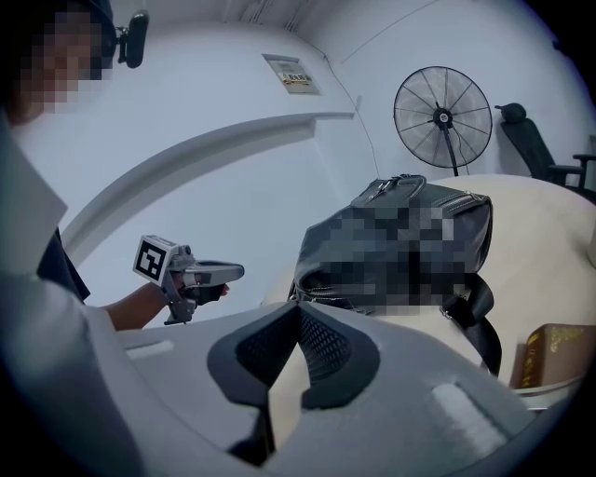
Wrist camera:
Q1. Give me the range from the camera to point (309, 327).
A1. That's 8.7 cm.

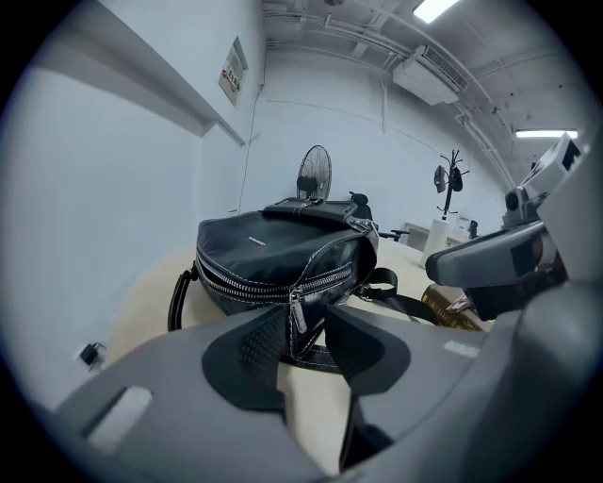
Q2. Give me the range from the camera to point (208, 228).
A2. That's 17.8 cm.

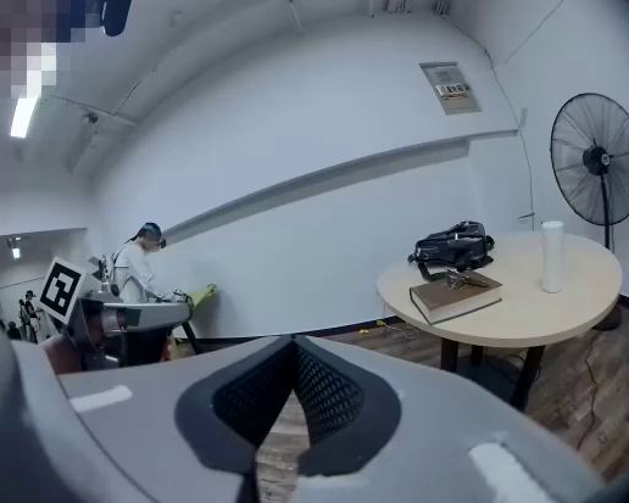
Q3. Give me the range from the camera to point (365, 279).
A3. That's 157.3 cm.

